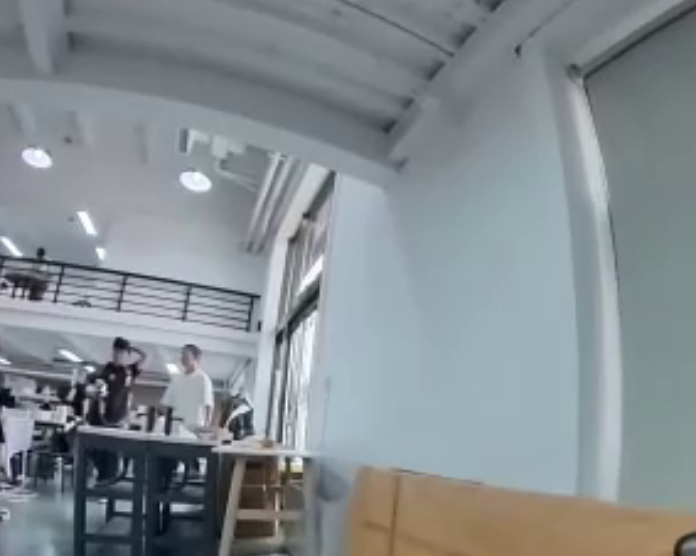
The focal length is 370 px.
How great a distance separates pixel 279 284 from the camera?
21.501 feet

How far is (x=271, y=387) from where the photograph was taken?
227.74 inches

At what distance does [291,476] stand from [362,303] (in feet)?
5.430

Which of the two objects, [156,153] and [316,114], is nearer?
[316,114]

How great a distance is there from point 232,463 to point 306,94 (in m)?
2.497

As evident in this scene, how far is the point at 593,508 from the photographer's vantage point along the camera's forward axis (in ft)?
1.953

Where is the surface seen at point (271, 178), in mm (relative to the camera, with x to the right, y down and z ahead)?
(-1167, -1550, 5972)

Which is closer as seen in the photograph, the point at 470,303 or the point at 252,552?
the point at 470,303

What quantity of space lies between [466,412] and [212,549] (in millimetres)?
1694

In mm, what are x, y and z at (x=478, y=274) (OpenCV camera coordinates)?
(473, -28, 1338)

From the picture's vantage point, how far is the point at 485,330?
120.7 centimetres

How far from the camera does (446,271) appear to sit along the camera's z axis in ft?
5.057

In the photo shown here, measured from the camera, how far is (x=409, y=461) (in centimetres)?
139.6

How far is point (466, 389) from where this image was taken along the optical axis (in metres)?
1.206

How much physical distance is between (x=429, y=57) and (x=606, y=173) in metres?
1.106

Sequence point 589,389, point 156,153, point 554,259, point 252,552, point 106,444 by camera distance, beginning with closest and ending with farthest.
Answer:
point 589,389 → point 554,259 → point 106,444 → point 252,552 → point 156,153

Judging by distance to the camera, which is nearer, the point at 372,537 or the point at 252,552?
the point at 372,537

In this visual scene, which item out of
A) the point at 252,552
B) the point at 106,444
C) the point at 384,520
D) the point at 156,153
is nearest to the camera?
the point at 384,520

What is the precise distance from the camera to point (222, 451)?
1.586 m

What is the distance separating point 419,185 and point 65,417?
507.8 centimetres

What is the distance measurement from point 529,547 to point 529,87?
1583 mm

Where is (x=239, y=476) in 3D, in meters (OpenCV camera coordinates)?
(-0.550, 0.911, 1.585)

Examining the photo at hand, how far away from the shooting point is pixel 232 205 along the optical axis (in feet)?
22.543
